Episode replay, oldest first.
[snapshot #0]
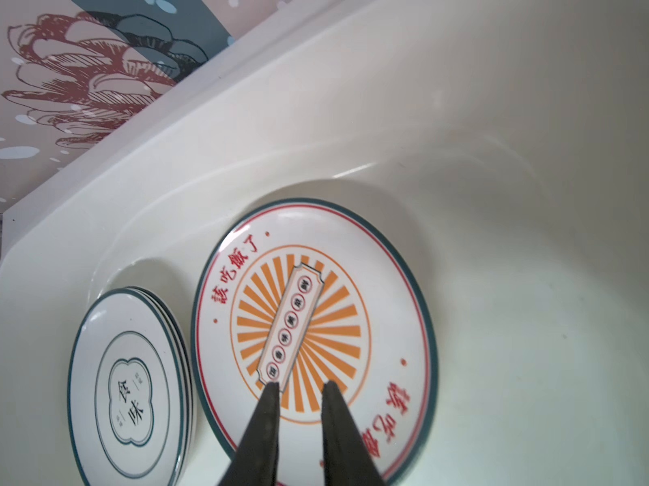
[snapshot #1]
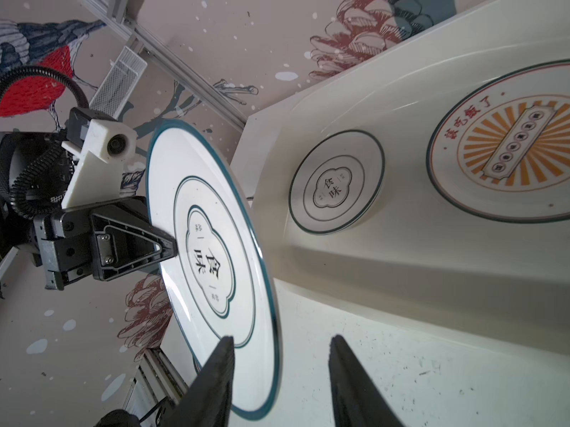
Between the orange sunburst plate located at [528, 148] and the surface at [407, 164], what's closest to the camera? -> orange sunburst plate located at [528, 148]
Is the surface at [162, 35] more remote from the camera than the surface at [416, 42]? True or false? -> true
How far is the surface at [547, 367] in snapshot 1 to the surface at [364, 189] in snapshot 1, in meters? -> 0.239
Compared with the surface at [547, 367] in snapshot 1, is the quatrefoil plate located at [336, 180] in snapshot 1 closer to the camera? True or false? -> false
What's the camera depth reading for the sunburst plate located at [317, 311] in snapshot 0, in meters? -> 0.188
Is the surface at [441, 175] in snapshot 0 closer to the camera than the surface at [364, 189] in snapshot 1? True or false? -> true
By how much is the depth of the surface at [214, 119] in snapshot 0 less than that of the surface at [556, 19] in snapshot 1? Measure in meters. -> 0.108
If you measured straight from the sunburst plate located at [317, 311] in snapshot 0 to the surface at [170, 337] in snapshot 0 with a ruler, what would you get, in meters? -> 0.127
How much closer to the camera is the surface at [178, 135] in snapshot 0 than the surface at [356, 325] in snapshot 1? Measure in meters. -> 0.177
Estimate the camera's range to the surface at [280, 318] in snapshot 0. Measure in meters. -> 0.200
